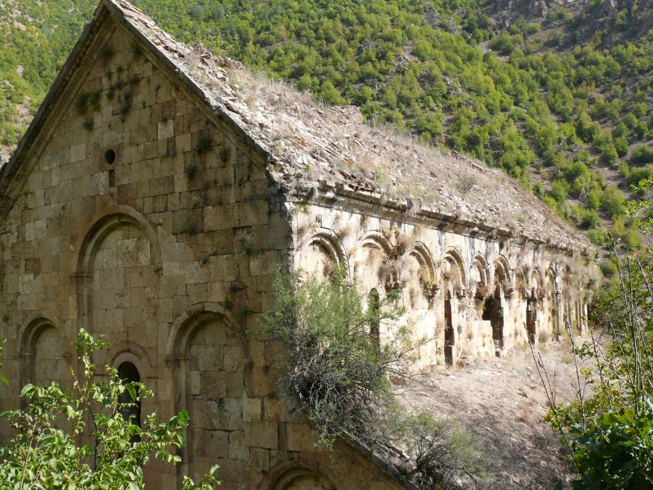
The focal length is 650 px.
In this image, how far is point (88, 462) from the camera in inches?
396

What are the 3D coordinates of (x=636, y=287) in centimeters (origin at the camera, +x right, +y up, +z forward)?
(431, -58, 901)

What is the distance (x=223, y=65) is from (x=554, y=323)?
1294 cm

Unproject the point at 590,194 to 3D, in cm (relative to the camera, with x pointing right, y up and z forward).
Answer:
(1160, 223, 2854)

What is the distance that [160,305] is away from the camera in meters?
9.46

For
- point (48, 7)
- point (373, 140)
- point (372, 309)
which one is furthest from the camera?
point (48, 7)

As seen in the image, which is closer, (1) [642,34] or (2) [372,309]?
(2) [372,309]

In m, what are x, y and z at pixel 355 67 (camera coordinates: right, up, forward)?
(1.63, 10.04, 36.45)

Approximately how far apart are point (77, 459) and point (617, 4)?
50.6 meters

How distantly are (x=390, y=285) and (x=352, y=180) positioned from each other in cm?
216

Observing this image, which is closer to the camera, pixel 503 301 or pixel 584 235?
pixel 503 301

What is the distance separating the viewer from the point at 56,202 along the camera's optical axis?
11178 millimetres

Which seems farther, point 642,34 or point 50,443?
point 642,34

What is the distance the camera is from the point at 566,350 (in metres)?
17.9

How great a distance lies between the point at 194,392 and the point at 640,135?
32322 mm

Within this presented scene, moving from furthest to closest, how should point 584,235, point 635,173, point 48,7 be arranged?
1. point 48,7
2. point 635,173
3. point 584,235

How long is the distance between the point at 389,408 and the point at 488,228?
23.7ft

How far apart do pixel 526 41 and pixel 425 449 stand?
45.1 m

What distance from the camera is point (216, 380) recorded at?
8.90 m

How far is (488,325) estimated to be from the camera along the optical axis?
14580 mm

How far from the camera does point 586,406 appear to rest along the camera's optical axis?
773 centimetres

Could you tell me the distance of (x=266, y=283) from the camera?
27.5 ft

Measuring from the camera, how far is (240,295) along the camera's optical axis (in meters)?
8.57
